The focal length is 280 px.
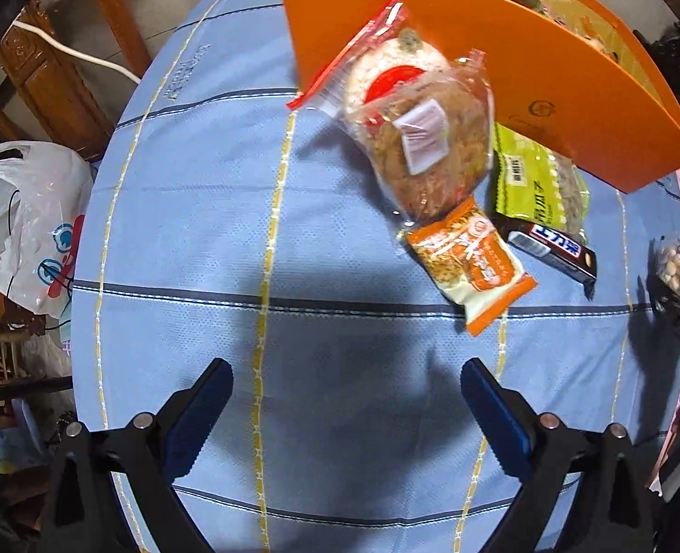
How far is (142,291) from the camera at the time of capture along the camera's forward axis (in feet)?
0.598

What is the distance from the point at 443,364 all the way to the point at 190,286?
0.180 m

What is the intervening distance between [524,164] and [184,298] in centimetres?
25.7

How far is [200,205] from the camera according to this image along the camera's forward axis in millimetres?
190

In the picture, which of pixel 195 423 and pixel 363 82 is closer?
pixel 195 423

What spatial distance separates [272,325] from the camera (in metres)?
0.176

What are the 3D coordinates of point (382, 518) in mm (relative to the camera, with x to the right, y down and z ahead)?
(30, 174, 149)

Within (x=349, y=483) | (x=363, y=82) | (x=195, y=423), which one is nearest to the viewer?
(x=195, y=423)

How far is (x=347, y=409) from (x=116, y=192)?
27.3cm

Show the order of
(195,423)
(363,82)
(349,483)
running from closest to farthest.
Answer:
1. (195,423)
2. (363,82)
3. (349,483)

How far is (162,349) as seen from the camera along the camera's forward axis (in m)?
0.175

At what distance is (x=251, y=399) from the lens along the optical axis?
0.168m

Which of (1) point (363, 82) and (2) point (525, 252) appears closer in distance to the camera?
(1) point (363, 82)

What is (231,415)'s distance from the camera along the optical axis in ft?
0.546

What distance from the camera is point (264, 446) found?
6.39 inches

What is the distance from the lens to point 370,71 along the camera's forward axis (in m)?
0.120

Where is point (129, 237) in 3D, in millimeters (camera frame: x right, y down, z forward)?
(-177, -35, 191)

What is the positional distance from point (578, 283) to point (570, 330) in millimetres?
40

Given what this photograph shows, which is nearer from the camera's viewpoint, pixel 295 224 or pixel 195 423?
pixel 195 423

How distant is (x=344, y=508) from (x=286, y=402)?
0.092 metres

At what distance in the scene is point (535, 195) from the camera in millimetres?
154

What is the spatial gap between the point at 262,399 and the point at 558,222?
0.771 feet

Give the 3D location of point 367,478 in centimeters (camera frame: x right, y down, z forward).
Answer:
(1.8, 13.6, 15.7)
